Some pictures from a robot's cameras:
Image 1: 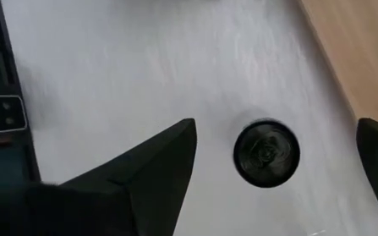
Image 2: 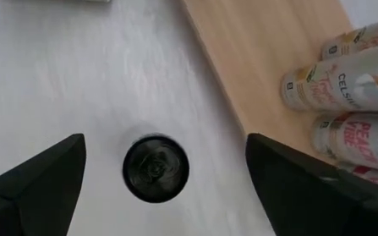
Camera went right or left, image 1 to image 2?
Right
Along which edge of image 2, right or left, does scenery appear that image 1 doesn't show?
Right
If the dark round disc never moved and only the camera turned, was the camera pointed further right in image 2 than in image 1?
Yes
